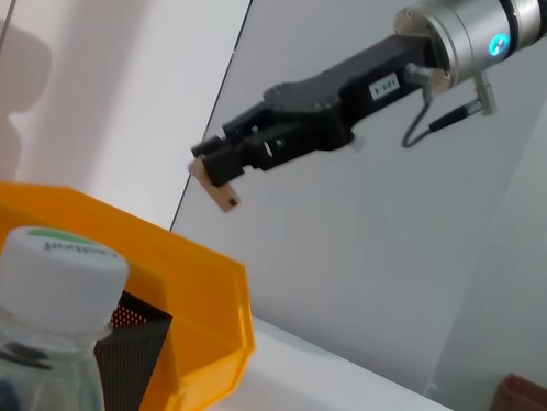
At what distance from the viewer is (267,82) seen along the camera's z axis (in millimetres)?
906

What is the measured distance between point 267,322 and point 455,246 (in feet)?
0.869

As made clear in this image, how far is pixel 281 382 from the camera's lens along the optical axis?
2.171 feet

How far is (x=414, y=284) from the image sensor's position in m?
0.851

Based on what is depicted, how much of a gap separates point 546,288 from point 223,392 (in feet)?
7.863

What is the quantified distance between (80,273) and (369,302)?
730mm

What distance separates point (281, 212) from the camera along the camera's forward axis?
0.896 meters

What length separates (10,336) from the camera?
164mm

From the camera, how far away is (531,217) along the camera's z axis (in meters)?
2.631

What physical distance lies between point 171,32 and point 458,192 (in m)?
0.397

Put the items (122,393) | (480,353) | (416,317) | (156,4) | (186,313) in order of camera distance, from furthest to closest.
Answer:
(480,353) > (416,317) > (156,4) > (186,313) > (122,393)

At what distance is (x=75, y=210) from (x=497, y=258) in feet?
7.743

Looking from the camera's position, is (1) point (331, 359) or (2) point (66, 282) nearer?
(2) point (66, 282)

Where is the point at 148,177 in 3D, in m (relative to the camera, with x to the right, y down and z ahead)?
(-0.153, -0.034, 0.825)

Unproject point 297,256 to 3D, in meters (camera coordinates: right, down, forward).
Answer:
(0.032, 0.068, 0.889)

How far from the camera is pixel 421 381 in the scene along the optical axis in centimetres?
84.9

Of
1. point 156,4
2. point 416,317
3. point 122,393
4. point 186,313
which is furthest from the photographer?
point 416,317

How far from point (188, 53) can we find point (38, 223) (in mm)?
423

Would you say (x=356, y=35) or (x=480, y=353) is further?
(x=480, y=353)

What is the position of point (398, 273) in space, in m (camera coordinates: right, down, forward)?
(0.160, 0.087, 0.856)

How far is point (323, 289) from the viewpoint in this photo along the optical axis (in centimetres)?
87.9

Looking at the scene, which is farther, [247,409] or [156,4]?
[156,4]

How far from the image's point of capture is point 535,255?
263.3 centimetres
